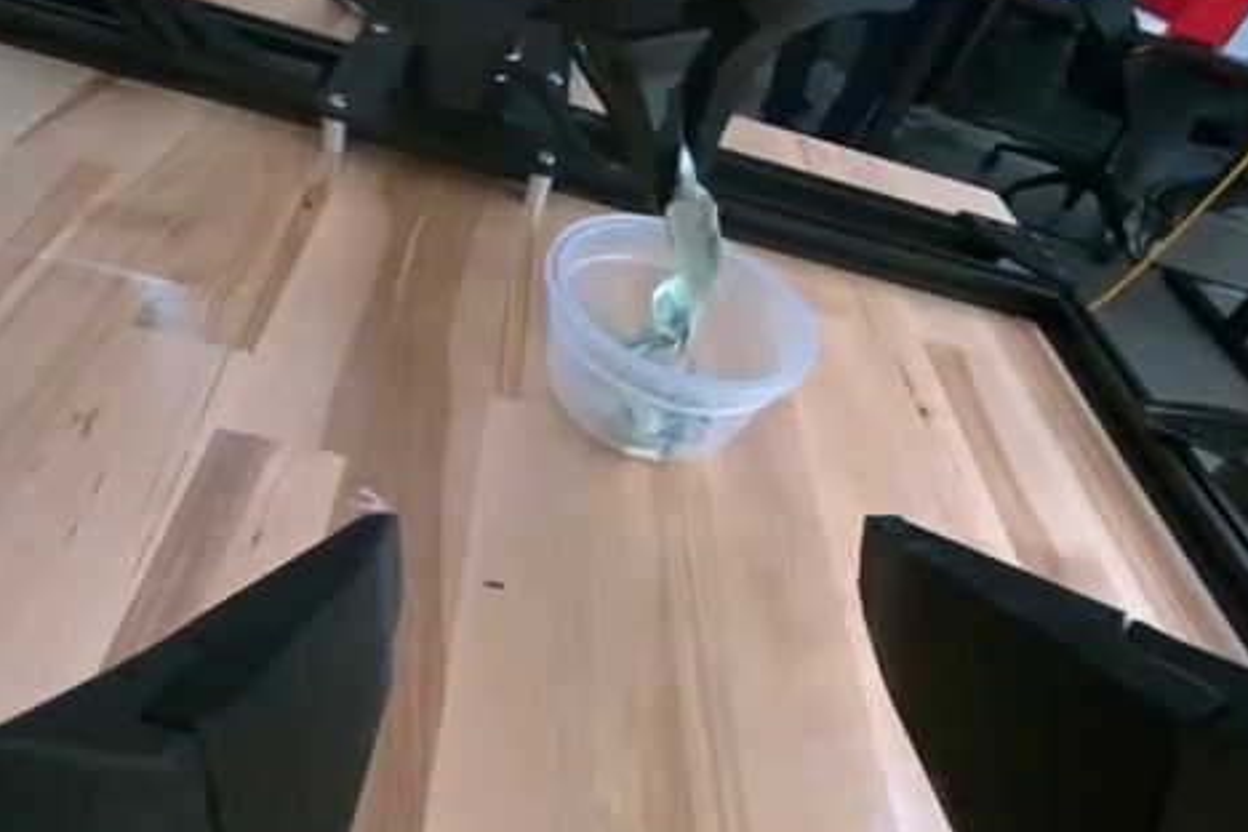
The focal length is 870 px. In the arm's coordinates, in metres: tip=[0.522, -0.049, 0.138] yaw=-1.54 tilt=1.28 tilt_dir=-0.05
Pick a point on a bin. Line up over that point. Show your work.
Bin: at (764, 356)
Spot straight below the gripper: below the image
Offset right in the image ≈ 0.092 m
Offset up in the image ≈ 0.200 m
Image right, in the arm's axes = (cos(yaw), sin(yaw)) = (cos(-1.54), sin(-1.54)) = (0.031, -1.000)
Image up, in the arm's axes = (-sin(yaw), cos(yaw)) = (1.000, 0.031)
Move = offset right * image right + offset up * image up = 0.092 * (0.031, -1.000) + 0.200 * (1.000, 0.031) = (0.203, -0.086) m
New position = tip + move = (0.522, -0.049) + (0.203, -0.086) = (0.725, -0.135) m
Length of the move = sqrt(0.203^2 + (-0.086)^2) = 0.220 m
Lined up before moving (within 0.02 m)? 0.220 >= 0.02, so no
